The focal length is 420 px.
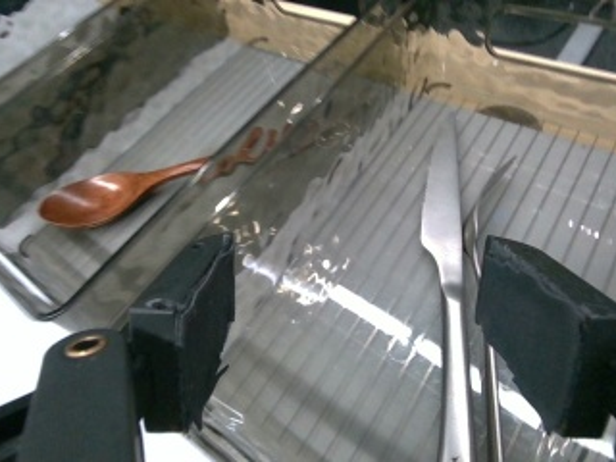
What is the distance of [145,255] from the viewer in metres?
0.175

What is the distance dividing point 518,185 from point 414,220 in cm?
6.3

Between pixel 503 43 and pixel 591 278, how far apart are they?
0.143m

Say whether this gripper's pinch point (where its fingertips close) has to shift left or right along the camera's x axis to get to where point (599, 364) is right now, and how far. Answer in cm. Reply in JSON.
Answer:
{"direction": "right", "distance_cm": 3.7}

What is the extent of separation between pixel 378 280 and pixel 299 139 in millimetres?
84

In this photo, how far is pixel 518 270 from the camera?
3.30 inches

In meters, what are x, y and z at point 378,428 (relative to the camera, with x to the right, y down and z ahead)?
(0.031, 0.087, 0.182)

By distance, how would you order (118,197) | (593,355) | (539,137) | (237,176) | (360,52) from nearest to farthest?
1. (593,355)
2. (237,176)
3. (360,52)
4. (539,137)
5. (118,197)

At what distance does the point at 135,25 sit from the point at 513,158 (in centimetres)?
28.7

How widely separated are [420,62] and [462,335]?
184mm

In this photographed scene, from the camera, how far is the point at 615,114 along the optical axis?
0.747ft

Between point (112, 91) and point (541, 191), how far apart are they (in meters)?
0.308

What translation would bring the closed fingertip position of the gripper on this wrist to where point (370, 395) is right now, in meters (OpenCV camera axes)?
(0.018, 0.069, 0.078)

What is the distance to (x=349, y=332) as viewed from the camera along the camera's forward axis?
0.684 feet

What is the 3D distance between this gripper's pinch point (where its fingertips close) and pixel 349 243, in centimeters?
12.4

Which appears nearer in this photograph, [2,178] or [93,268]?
[93,268]

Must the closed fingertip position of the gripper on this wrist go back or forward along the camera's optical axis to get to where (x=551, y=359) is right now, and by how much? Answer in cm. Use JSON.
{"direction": "back", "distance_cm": 3.9}

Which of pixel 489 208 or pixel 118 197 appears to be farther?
pixel 118 197

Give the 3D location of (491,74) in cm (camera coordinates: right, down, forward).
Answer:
(11.6, -9.9, 26.1)

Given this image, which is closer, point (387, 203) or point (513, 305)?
point (513, 305)

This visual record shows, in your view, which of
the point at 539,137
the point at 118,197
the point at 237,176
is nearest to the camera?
the point at 237,176

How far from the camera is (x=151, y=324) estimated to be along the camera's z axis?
68 mm

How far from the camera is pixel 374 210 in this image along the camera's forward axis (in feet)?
0.802

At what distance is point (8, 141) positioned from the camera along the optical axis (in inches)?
11.00

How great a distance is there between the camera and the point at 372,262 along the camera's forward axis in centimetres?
22.7

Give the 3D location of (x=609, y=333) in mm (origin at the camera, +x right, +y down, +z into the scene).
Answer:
(48, 16, 65)

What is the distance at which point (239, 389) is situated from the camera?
205 millimetres
